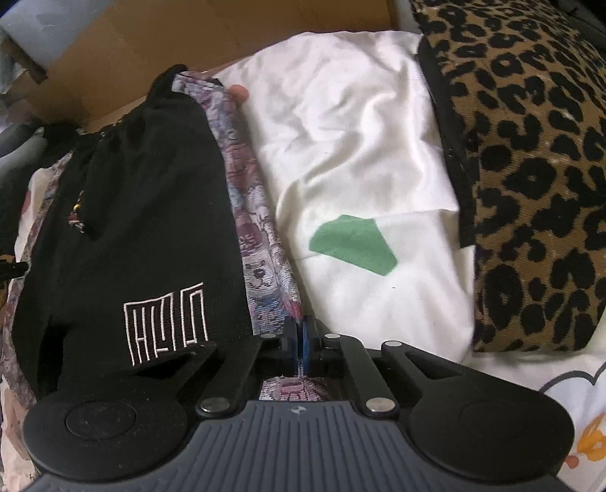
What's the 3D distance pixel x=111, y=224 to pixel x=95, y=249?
3.5cm.
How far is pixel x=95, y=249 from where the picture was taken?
25.6cm.
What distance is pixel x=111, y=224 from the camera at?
26.1cm.
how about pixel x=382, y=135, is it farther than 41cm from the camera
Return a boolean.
False
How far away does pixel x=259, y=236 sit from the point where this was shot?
19.4cm.
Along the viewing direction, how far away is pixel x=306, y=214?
19.2cm.
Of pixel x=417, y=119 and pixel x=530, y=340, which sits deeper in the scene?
Pixel x=417, y=119.
